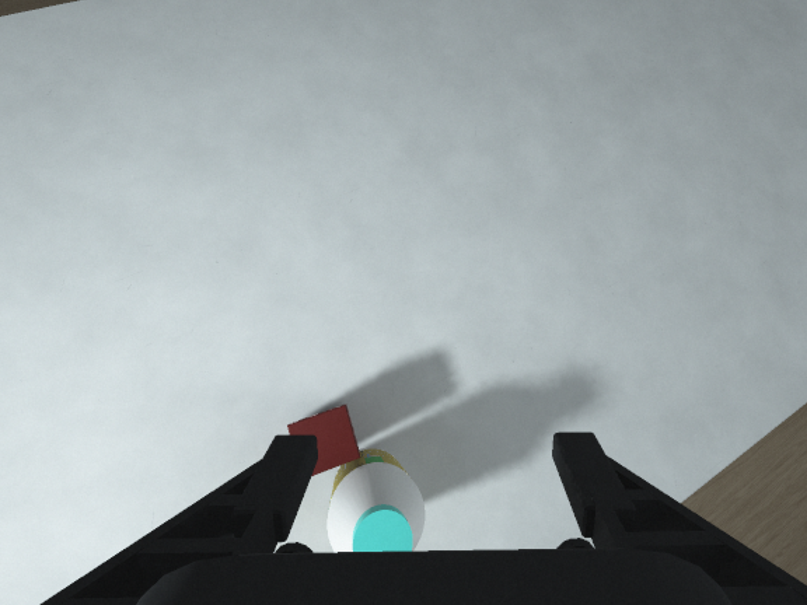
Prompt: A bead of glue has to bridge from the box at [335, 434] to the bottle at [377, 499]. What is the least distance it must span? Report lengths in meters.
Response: 0.004

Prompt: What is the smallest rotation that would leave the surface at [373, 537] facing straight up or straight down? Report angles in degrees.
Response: 0

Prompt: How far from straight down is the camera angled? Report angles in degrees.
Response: 13

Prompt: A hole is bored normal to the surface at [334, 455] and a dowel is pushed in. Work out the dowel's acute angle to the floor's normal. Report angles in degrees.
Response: 0

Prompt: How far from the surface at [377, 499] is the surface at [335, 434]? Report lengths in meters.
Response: 0.064

